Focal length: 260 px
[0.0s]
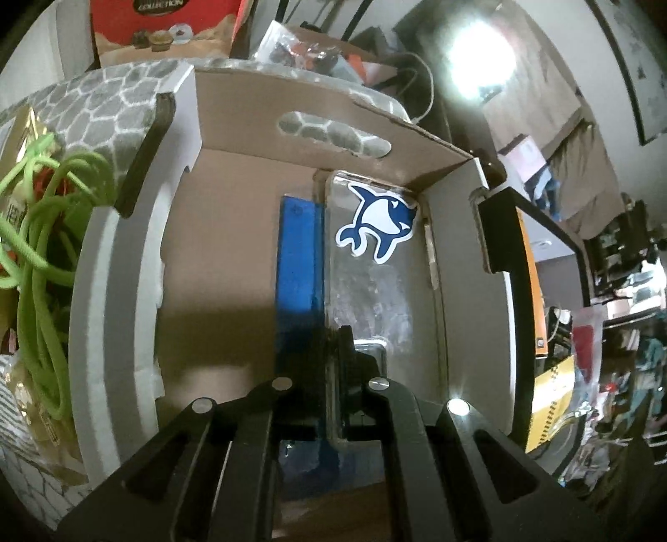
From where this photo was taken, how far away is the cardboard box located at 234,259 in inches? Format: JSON {"value_in": 4.9}
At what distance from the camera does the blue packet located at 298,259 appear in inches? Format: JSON {"value_in": 5.3}
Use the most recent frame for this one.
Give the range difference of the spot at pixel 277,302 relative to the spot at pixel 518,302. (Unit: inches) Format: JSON {"value_in": -1.3}
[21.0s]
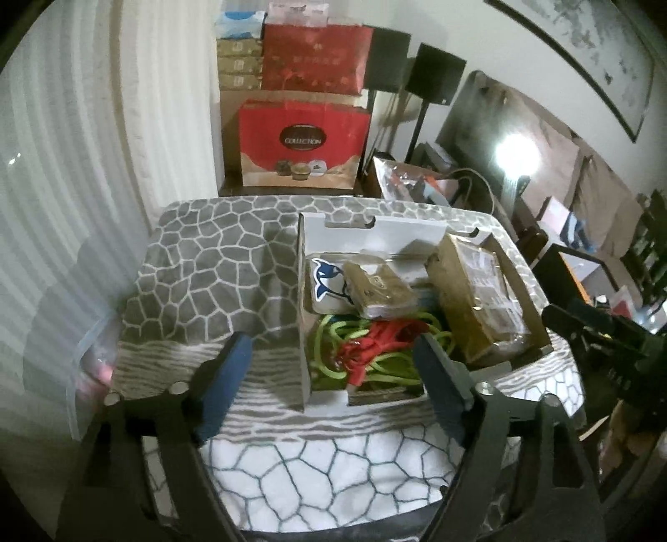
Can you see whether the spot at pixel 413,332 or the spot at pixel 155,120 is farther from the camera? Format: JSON {"value": "spot at pixel 155,120"}
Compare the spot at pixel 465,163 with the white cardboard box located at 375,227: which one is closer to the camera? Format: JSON {"value": "white cardboard box located at 375,227"}
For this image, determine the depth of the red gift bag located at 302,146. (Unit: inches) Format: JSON {"value_in": 24.1}
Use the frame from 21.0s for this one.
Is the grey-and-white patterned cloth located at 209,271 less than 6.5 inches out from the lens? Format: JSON {"value": false}
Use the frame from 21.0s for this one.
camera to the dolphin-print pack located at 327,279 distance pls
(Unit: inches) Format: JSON {"value_in": 10.6}
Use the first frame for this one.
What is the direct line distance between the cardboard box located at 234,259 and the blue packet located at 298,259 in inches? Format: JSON {"value_in": 1.3}
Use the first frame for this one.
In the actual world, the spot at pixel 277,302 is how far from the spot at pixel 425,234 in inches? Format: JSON {"value_in": 4.4}
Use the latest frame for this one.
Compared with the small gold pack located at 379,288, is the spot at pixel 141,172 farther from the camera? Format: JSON {"value": true}
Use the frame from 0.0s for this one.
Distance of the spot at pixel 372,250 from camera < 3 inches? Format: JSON {"value": false}
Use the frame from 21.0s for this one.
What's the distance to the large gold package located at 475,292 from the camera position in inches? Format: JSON {"value_in": 8.4}
